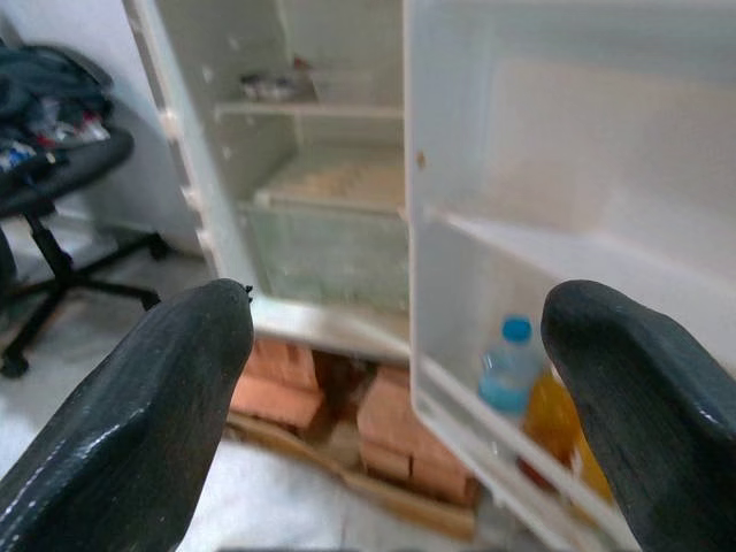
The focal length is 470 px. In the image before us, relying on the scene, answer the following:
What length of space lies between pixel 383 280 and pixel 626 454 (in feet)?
2.607

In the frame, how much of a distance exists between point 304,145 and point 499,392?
679mm

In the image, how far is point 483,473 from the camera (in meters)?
0.591

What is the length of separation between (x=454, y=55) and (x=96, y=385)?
42.2 centimetres

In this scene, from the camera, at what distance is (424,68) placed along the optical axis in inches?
16.18

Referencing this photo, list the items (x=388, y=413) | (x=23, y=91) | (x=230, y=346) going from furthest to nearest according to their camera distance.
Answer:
(x=23, y=91) → (x=388, y=413) → (x=230, y=346)

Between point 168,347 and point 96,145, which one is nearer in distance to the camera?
point 168,347

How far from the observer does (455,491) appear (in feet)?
2.644

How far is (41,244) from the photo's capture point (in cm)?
125.9

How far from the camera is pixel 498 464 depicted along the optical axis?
56.8 cm

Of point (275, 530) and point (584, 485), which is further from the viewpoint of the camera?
point (275, 530)

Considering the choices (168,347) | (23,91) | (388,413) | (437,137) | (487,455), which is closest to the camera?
(168,347)

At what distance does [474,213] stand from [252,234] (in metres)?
0.525

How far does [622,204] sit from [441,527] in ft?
2.207

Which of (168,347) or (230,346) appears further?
(230,346)

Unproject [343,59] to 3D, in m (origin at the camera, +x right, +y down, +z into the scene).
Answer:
(-0.056, -0.415, 0.907)

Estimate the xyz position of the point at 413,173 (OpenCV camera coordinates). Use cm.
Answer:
(4.1, -10.0, 46.7)

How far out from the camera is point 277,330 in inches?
35.93

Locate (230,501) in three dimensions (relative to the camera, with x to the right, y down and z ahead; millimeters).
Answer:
(-269, 432, 892)

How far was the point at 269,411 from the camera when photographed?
38.07 inches

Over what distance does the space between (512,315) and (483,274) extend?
0.189 ft

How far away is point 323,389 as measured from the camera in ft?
3.292

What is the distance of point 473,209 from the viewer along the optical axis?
485 millimetres
